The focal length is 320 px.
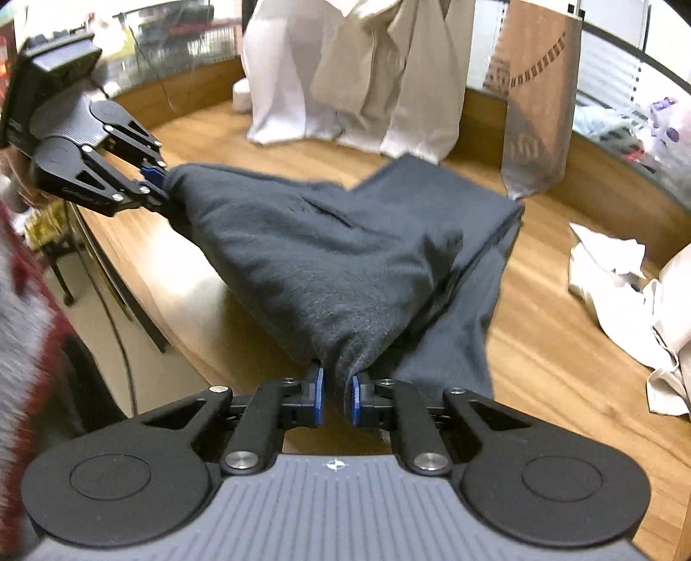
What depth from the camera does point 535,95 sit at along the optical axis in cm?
41.3

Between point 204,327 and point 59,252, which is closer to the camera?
point 204,327

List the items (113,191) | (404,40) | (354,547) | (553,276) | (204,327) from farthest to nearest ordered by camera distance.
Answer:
1. (404,40)
2. (553,276)
3. (204,327)
4. (113,191)
5. (354,547)

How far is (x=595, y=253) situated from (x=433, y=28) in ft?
1.50

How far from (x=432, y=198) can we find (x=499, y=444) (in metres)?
0.40

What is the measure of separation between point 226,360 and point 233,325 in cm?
3.6

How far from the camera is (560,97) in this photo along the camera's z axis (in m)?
0.38

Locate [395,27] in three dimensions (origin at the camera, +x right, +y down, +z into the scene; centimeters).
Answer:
(10.4, -45.0, 41.5)

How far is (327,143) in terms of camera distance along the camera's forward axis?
551mm

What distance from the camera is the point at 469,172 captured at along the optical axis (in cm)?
51.3

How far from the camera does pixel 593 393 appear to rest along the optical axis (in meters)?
0.23

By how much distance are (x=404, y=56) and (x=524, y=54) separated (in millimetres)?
220

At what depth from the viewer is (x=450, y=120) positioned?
50.9cm

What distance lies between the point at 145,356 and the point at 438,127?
1.12 metres

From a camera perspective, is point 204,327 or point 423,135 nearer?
point 204,327

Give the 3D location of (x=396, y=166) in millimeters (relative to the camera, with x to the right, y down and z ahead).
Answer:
(93, -184, 455)

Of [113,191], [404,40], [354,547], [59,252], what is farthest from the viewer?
[59,252]

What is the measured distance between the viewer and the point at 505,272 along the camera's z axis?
34.3 centimetres

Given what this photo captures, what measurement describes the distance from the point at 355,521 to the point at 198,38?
0.94 meters

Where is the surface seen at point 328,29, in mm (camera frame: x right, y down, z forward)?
(-11, -510, 485)

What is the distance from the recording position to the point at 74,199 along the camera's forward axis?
0.15 meters

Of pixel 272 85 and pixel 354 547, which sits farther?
pixel 272 85

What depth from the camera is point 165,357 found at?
1.01 metres
